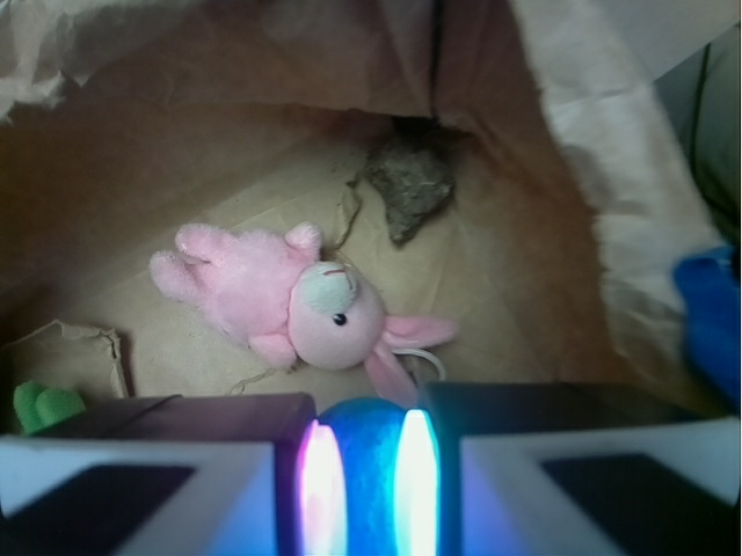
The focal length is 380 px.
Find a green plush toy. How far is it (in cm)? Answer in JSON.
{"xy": [39, 405], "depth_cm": 12.5}
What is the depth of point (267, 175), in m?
0.159
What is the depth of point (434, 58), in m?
0.087
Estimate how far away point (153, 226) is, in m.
0.153
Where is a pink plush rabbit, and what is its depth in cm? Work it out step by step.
Location: (259, 284)
Edge pixels: (187, 225), (403, 367)
Size in pixels = sqrt((403 - 187)^2 + (367 - 225)^2) = 258 px
Actual size: about 9.1 cm
Depth = focal length * actual size / size in pixels = 380 * 9.1 / 258 = 13.4 cm
